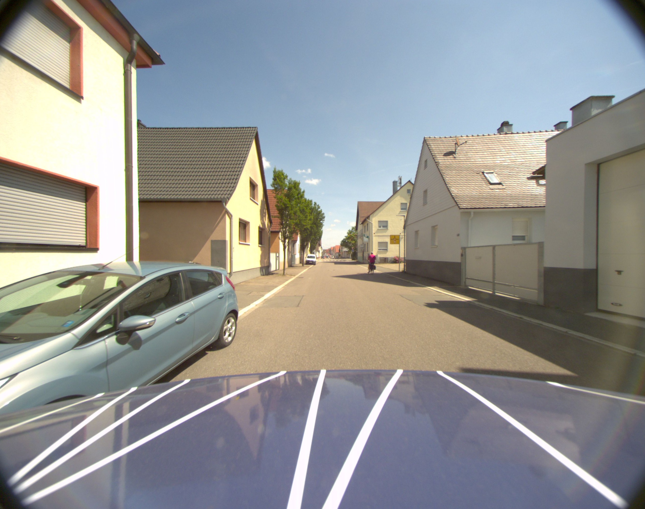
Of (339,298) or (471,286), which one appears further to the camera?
(471,286)

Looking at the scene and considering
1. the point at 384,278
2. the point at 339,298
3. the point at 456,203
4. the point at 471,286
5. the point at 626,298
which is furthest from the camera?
the point at 384,278

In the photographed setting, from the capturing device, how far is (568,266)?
5.90 metres

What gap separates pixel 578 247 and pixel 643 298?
146 centimetres

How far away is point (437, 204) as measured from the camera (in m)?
13.4

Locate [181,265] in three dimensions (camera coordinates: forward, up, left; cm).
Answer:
(1034, -36, 650)

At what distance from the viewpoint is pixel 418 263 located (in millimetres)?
16409

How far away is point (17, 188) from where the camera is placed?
137 inches

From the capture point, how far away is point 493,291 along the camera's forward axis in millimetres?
8750

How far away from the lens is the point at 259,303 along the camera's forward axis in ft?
26.7

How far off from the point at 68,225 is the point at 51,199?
480mm

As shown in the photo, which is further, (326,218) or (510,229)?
(326,218)

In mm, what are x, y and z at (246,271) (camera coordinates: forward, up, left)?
(13042, -815, 4460)

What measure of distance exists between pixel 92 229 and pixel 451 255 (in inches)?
526

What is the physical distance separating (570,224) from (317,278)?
12.9m

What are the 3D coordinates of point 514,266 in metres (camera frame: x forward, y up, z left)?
(7.73, -0.31, -6.53)

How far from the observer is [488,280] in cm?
906

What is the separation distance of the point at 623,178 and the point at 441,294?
6.18 m

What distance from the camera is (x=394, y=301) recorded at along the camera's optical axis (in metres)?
8.33

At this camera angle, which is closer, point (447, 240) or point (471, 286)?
point (471, 286)

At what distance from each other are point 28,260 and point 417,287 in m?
12.9

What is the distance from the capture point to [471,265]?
10203 millimetres

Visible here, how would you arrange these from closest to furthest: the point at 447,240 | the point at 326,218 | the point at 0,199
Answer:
the point at 0,199, the point at 447,240, the point at 326,218
